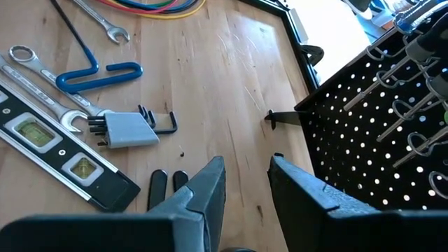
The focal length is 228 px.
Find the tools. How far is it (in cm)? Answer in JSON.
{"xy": [66, 133], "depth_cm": 23.2}
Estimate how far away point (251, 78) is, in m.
0.44
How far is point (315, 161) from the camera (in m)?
0.39
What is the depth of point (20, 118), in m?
0.22
